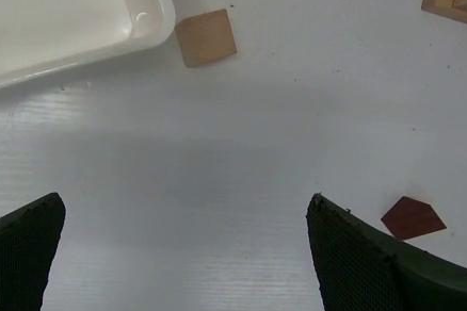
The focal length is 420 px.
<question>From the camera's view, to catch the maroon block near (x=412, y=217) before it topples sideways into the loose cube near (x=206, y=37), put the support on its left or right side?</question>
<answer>left</answer>
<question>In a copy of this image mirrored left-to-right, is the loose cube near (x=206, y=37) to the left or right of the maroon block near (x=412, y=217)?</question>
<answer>right</answer>
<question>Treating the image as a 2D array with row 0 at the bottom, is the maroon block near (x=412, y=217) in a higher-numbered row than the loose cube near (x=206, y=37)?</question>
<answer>no</answer>
